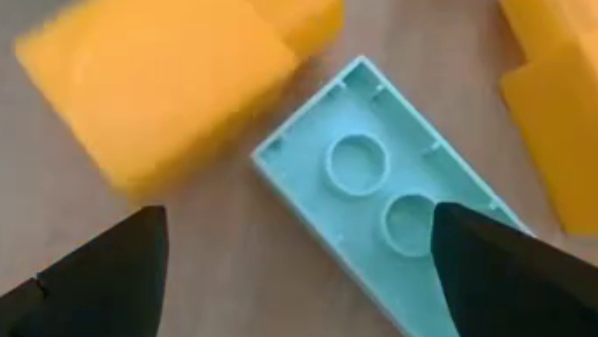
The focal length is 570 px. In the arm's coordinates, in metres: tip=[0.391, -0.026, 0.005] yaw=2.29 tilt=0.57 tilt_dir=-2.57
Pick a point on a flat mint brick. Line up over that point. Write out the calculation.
Flat mint brick: at (380, 215)
Going straight down, the gripper lands at: (286, 226)
Offset right in the picture ≈ 0.017 m
Offset up in the picture ≈ 0.003 m
Picture right, in the arm's axes = (cos(yaw), sin(yaw)) = (cos(2.29), sin(2.29)) = (-0.659, 0.752)
Picture up, in the arm's axes = (-sin(yaw), cos(yaw)) = (-0.752, -0.659)
Move = offset right × picture right + offset up × picture up = 0.017 × (-0.659, 0.752) + 0.003 × (-0.752, -0.659) = (-0.013, 0.011) m
New position = tip + move = (0.391, -0.026) + (-0.013, 0.011) = (0.378, -0.015) m
Length of the move = √((-0.013)² + 0.011²) = 0.017 m
Already lined up (within 0.02 m)? 0.017 < 0.02, so yes
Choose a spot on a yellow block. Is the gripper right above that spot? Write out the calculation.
Yellow block: at (178, 58)
Going straight down, the gripper lands at: (286, 226)
Offset right in the picture ≈ -0.023 m
Offset up in the picture ≈ 0.028 m
Picture right, in the arm's axes = (cos(yaw), sin(yaw)) = (cos(2.29), sin(2.29)) = (-0.659, 0.752)
Picture up, in the arm's axes = (-sin(yaw), cos(yaw)) = (-0.752, -0.659)
Move = offset right × picture right + offset up × picture up = -0.023 × (-0.659, 0.752) + 0.028 × (-0.752, -0.659) = (-0.006, -0.036) m
New position = tip + move = (0.391, -0.026) + (-0.006, -0.036) = (0.385, -0.062) m
Length of the move = √((-0.006)² + (-0.036)²) = 0.036 m
Lined up (within 0.02 m)? 0.036 ≥ 0.02, so no
